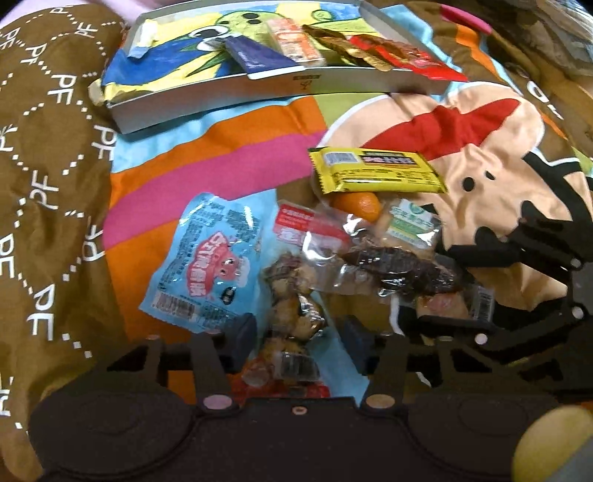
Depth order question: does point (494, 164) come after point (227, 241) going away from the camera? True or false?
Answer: true
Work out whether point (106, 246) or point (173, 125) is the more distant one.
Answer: point (173, 125)
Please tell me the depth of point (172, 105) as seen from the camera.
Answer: 18.8 cm
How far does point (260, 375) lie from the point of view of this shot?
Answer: 14.4 cm
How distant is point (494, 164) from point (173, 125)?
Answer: 32.8 cm
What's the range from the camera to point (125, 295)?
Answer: 15.7 cm
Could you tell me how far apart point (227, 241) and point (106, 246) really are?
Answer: 9.1 cm
